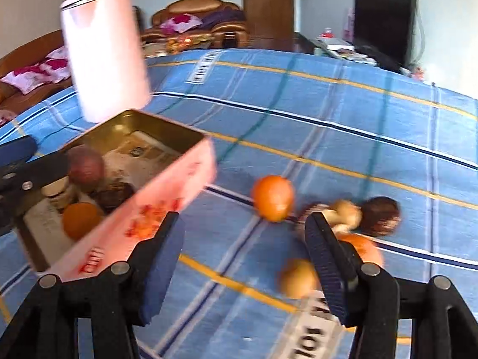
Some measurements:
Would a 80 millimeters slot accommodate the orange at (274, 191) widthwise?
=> Yes.
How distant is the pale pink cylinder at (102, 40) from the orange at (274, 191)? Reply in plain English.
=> From the orange at (274, 191) to the pale pink cylinder at (102, 40) it is 332 millimeters.
